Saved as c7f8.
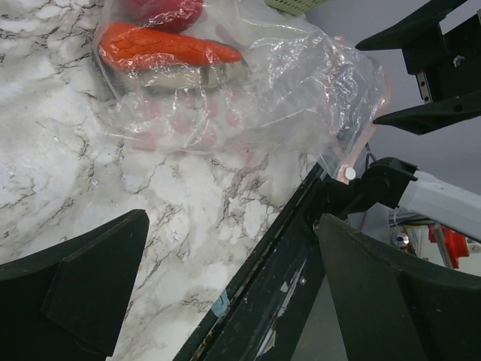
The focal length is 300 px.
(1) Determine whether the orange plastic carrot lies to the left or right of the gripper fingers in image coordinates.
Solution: left
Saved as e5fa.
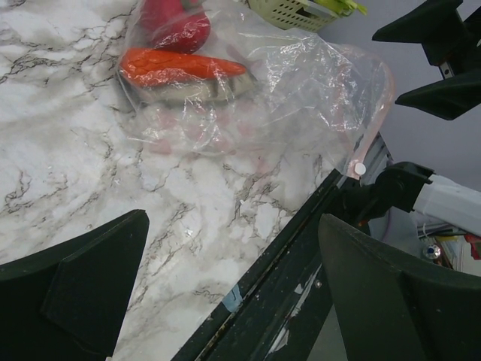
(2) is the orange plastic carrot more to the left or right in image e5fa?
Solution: left
